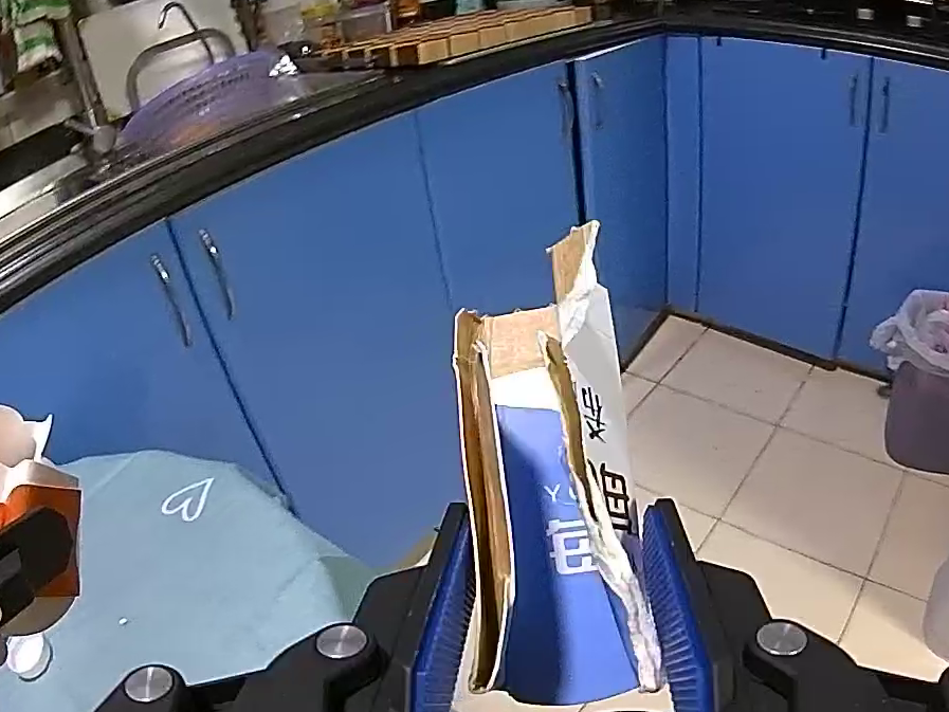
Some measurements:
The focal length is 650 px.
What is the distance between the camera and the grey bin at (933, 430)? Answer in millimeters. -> Its depth is about 1085 millimeters.
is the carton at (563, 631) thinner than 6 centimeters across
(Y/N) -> Y
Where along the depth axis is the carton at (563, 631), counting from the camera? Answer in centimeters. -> That's 10.4 centimeters.
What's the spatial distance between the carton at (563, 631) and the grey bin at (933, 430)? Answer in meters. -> About 1.213 meters apart.
